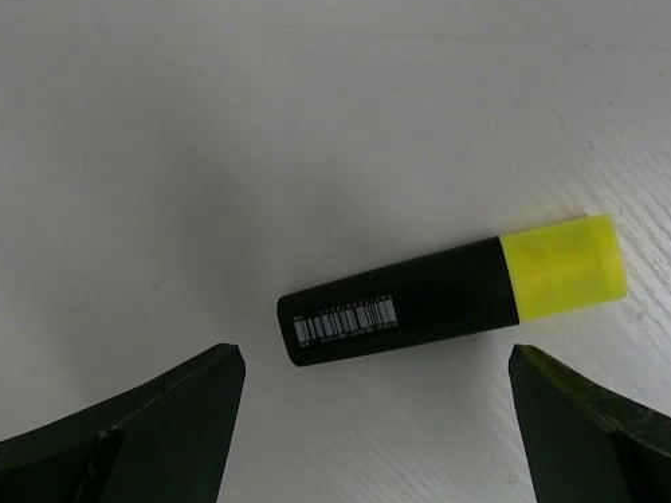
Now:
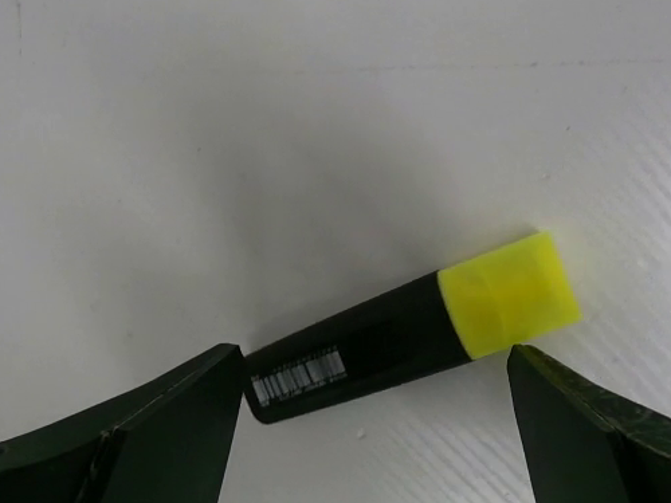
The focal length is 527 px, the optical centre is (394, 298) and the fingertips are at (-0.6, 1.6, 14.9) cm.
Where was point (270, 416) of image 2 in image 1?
[306, 358]
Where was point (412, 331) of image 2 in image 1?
[470, 290]
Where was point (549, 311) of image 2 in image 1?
[601, 287]
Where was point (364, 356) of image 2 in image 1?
[417, 308]
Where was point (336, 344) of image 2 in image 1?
[390, 293]
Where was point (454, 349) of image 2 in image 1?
[509, 311]
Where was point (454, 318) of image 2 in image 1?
[514, 283]
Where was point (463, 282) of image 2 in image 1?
[526, 250]
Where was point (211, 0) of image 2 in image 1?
out of view
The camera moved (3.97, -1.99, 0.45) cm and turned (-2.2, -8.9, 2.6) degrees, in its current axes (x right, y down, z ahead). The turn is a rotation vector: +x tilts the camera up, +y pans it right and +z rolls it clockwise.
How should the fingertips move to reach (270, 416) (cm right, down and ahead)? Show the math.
Match in image 1: (306, 358)
Lens distortion: small
Corrected for the turn = (306, 358) rotated by (2.2, 8.9, -2.6) degrees = (391, 339)
Disparity in x = 391 − 270 = 121 px
Pixels from centre = 391 − 394 = -3 px
Depth = (focal length × move right − pixels from centre × move ahead) / disparity = (527 × 3.97 − (-3) × 0.45) / 121 = (2092.19 − (-1.35)) / 121 = 2093.54 / 121 = 17.3 cm
Right of the camera = (x − centre x) × depth / focal length = (270 − 394) × 17.3 / 527 = -4.1 cm
Down from the camera = (y − centre y) × depth / focal length = (416 − 298) × 17.3 / 527 = 3.9 cm
Offset = (right, down, depth) − fingertips = (-4.1, 3.9, 17.3) − (-0.6, 1.6, 14.9) = (-3.5, 2.3, 2.4) cm
Between the fingers? no
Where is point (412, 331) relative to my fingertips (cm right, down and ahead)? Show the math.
Match in image 1: (470, 290)
Lens distortion: small
Corrected for the turn = (470, 290) rotated by (2.2, 8.9, -2.6) degrees = (555, 264)
Disparity in x = 555 − 412 = 143 px
Pixels from centre = 555 − 394 = 161 px
Depth = (focal length × move right − pixels from centre × move ahead) / disparity = (527 × 3.97 − 161 × 0.45) / 143 = (2092.19 − 72.45) / 143 = 2019.74 / 143 = 14.1 cm
Right of the camera = (x − centre x) × depth / focal length = (412 − 394) × 14.1 / 527 = 0.5 cm
Down from the camera = (y − centre y) × depth / focal length = (331 − 298) × 14.1 / 527 = 0.9 cm
Offset = (right, down, depth) − fingertips = (0.5, 0.9, 14.1) − (-0.6, 1.6, 14.9) = (1.1, -0.7, -0.8) cm
Between the fingers? maybe
